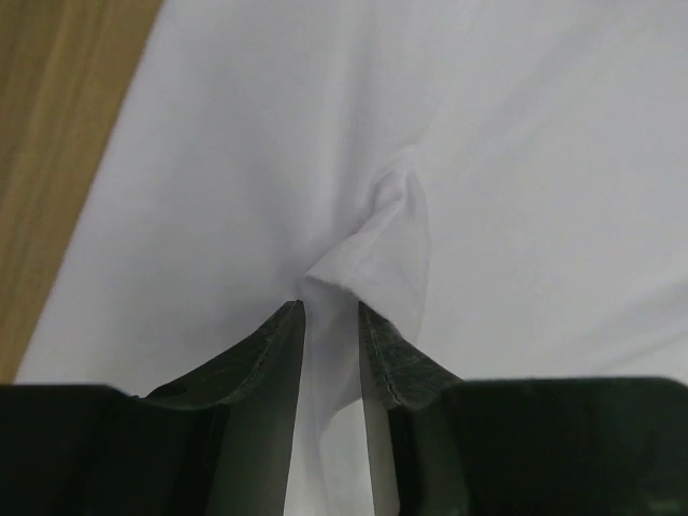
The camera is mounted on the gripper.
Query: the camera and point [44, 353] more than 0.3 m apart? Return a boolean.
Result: false
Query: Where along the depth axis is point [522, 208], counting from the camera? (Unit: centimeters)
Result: around 17.9 cm
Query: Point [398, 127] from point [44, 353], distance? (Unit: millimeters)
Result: around 148 mm
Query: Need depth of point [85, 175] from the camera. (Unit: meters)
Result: around 0.133 m
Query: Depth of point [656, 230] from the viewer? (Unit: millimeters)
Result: around 202 mm
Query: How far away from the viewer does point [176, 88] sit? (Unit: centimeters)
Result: around 13.3 cm
